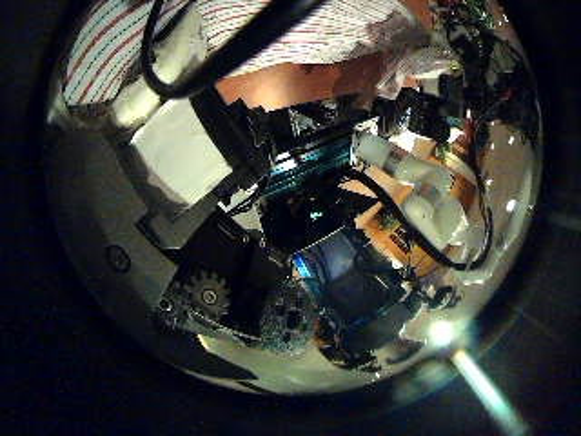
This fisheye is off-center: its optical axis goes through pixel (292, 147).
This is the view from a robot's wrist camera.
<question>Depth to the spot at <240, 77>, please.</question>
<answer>18.4 centimetres.</answer>
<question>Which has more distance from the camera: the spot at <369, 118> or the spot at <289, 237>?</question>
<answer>The spot at <369, 118>.</answer>
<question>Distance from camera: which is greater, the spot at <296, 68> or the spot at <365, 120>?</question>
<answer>The spot at <365, 120>.</answer>
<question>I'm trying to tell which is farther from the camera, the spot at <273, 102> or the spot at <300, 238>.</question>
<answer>The spot at <300, 238>.</answer>
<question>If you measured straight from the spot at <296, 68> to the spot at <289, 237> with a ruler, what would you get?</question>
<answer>41.4 centimetres.</answer>
